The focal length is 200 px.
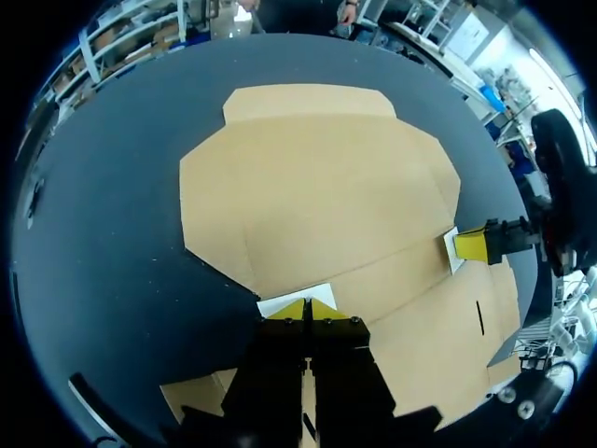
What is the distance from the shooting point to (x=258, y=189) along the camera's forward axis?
127 millimetres

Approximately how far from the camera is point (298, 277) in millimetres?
117

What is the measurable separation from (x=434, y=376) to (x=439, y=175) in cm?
20.5

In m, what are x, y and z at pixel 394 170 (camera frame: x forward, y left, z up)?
(0.159, -0.079, 0.055)

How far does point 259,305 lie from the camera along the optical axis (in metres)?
0.107

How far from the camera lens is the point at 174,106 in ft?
0.454

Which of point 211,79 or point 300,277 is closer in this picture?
point 300,277

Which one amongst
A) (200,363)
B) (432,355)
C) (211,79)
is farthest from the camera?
(211,79)

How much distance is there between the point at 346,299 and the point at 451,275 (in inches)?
4.43

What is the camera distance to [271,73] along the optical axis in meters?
0.176

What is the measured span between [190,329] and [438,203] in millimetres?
231

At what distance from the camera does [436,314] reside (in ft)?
0.426

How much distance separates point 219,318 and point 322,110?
0.635 ft

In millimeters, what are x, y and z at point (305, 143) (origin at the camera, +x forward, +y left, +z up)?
(148, 1, 71)

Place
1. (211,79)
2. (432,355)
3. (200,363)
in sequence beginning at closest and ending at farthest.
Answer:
(200,363), (432,355), (211,79)

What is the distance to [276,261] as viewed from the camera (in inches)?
4.60

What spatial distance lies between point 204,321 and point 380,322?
0.116 metres

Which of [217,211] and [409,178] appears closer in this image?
[217,211]

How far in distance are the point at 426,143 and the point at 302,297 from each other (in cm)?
21.3

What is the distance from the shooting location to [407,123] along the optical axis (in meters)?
0.195

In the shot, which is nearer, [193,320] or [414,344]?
[193,320]

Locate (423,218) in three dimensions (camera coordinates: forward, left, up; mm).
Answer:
(151, -103, 11)

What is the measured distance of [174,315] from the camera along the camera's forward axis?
9.5 cm
